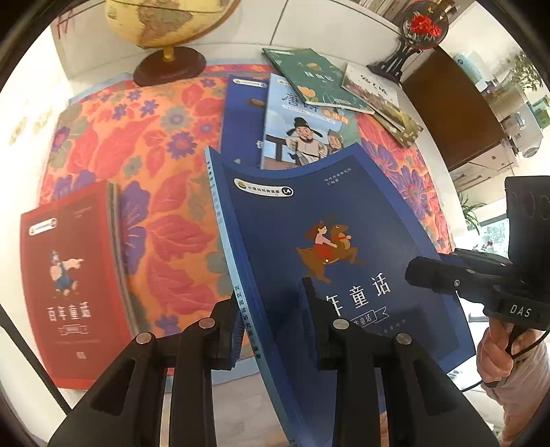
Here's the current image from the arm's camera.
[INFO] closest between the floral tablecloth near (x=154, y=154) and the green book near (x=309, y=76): The floral tablecloth
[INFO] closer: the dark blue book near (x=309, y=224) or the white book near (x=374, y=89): The dark blue book
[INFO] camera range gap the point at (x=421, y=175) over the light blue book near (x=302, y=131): 8.3 centimetres
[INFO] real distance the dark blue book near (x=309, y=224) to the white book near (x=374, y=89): 47.1 centimetres
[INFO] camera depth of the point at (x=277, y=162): 25.3 centimetres
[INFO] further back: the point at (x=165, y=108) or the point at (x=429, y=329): The point at (x=165, y=108)
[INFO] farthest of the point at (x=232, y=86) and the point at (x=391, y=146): The point at (x=391, y=146)
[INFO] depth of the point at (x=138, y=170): 21.0 centimetres
